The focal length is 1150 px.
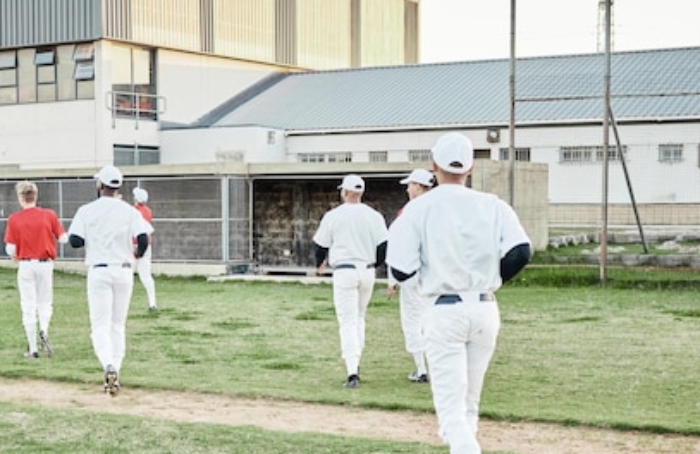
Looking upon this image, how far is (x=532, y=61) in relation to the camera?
44895 millimetres

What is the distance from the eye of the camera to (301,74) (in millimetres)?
49605

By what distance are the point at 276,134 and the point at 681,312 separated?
2604cm

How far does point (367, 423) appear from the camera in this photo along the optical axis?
10177 millimetres

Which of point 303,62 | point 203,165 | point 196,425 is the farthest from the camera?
point 303,62

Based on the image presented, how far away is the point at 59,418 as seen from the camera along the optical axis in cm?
993

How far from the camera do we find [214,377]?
41.7 ft

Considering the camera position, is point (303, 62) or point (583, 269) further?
point (303, 62)

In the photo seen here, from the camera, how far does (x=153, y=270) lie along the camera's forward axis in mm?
28577

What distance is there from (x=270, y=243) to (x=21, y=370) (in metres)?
16.1

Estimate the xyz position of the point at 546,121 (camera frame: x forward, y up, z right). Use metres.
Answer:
(39.02, 3.53, 6.55)

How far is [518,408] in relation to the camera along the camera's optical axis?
35.5 ft

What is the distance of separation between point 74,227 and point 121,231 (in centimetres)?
59

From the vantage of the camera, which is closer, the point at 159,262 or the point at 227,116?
the point at 159,262

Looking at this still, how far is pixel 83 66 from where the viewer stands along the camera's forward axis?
41959mm

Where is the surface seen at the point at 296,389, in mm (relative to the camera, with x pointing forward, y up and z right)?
(11852, -1682, -551)

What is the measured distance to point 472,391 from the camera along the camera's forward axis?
270 inches

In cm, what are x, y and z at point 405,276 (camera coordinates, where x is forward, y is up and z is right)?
(688, -29, 33)

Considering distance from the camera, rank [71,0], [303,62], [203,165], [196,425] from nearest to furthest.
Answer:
[196,425]
[203,165]
[71,0]
[303,62]

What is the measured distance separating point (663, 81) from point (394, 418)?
32.0 metres

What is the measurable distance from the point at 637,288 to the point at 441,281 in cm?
1667

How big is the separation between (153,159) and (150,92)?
2.56 meters

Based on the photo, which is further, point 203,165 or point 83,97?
point 83,97
